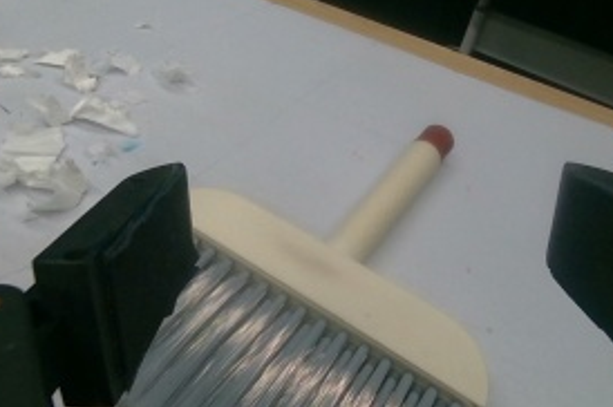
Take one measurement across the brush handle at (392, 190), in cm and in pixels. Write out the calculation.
Physical size ≈ 2.0 cm
Edge pixels: (381, 181), (408, 204)
Size in pixels = √((408 - 381)² + (204 - 181)²) = 35 px
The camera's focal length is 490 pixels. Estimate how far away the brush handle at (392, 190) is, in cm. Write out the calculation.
Distance from the camera = focal length × physical size / size in pixels = 490 × 2.0 / 35 = 28.0 cm
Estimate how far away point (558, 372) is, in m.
0.214
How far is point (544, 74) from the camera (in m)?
1.616
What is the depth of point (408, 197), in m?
0.280
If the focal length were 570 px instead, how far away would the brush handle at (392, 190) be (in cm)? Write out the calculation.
Distance from the camera = focal length × physical size / size in pixels = 570 × 2.0 / 35 = 32.6 cm
